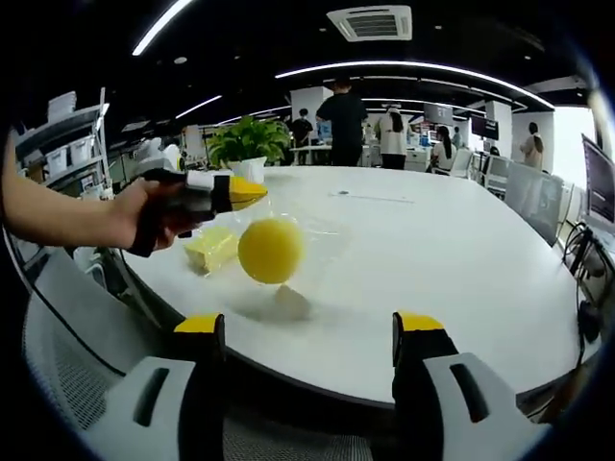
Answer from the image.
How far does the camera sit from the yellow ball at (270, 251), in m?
0.227 m
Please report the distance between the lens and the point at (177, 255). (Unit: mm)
377 mm
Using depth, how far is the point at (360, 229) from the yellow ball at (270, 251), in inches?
10.3 in
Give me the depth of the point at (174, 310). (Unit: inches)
9.3 in
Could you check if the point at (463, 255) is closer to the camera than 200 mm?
no
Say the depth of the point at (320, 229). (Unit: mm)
448 mm
